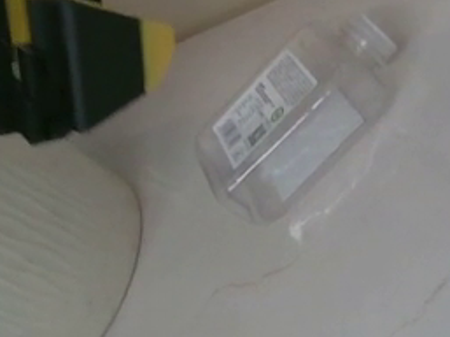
<question>What depth would a depth sensor at the camera report for the white label @ column 286, row 79?
A: 19.5 inches B: 69.8 inches C: 36.9 inches D: 10.3 inches</question>
<answer>A: 19.5 inches</answer>
<question>How much is the distance from the bottle @ column 314, row 100 to the white label @ column 286, row 79?
A: 1.1 inches B: 0.5 inches C: 0.7 inches D: 1.6 inches</question>
<answer>D: 1.6 inches</answer>
<question>How long is the bottle @ column 314, row 100 from one end to the other?
A: 6.4 inches B: 12.1 inches C: 3.4 inches D: 1.8 inches</question>
<answer>A: 6.4 inches</answer>
<question>Need depth of the bottle @ column 314, row 100 from the camera.
A: 18.3 inches B: 3.7 inches C: 10.7 inches D: 6.3 inches</question>
<answer>A: 18.3 inches</answer>
<question>In the real world, how wide is the bottle @ column 314, row 100?
A: 6.2 inches B: 11.4 inches C: 3.4 inches D: 1.8 inches</question>
<answer>C: 3.4 inches</answer>
